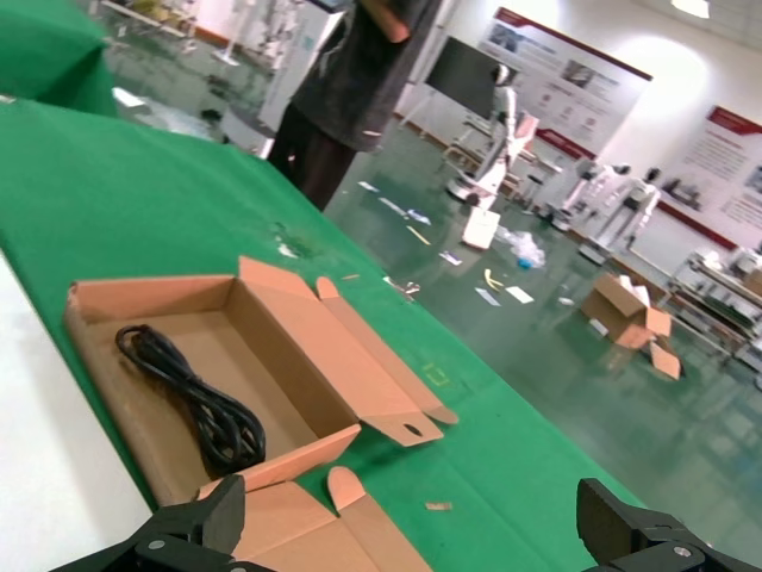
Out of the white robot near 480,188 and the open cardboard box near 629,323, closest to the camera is the open cardboard box.
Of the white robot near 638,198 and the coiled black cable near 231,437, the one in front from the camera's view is the coiled black cable.
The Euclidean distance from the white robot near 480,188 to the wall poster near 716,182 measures 273cm.
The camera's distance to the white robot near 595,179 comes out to 574cm.
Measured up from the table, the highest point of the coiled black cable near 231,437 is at 4cm.
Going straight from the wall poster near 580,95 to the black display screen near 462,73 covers 150cm.
